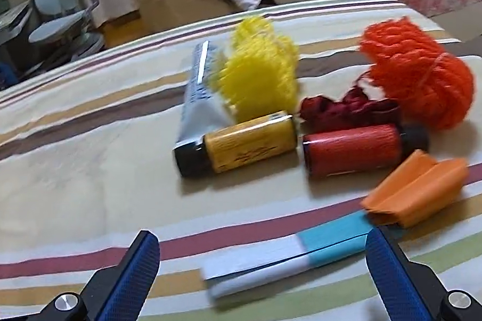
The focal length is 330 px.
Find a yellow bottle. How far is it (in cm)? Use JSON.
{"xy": [242, 145], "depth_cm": 17.9}
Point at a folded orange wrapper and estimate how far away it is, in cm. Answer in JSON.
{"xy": [417, 190], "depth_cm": 13.8}
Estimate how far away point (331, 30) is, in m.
0.315
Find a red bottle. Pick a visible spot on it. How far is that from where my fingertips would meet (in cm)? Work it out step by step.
Where the fingertips would meet: at (261, 236), depth ≈ 13.1 cm
Red bottle: at (356, 147), depth ≈ 16.0 cm
Forward = object depth - fingertip depth = 16.0 - 13.1 = 2.9 cm
Right of the fingertips ≈ 4.8 cm
Down from the fingertips ≈ -3.6 cm
Straight-line distance = √(forward² + right² + down²) = √(2.9² + 4.8² + (-3.6)²) = 6.7 cm
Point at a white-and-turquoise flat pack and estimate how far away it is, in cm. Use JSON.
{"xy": [285, 254], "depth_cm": 13.5}
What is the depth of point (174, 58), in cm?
31.8
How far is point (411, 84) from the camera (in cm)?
17.4
